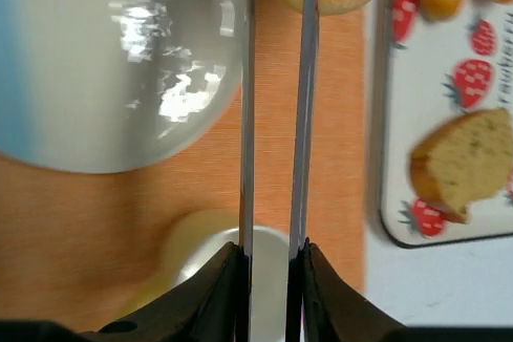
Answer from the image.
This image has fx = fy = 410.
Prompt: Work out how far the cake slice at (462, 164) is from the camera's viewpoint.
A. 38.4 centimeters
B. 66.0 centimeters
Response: A

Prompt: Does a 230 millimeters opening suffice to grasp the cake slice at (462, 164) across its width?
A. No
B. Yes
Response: B

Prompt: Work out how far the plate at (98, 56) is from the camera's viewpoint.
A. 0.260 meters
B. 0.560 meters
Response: A

